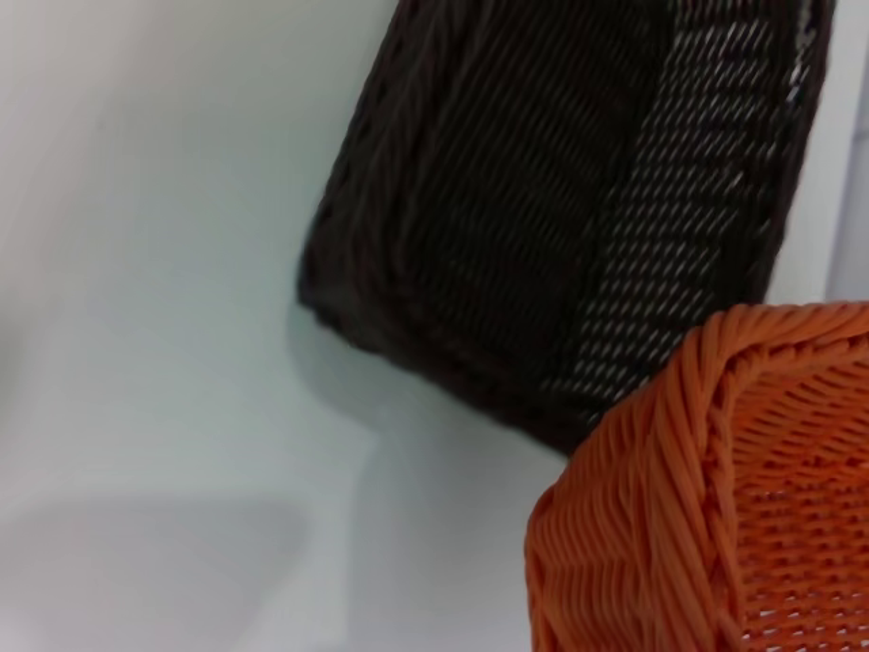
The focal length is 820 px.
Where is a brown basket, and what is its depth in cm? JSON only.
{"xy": [562, 184], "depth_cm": 41.7}
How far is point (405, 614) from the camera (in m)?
0.36
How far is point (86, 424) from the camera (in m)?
0.28
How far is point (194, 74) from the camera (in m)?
0.31
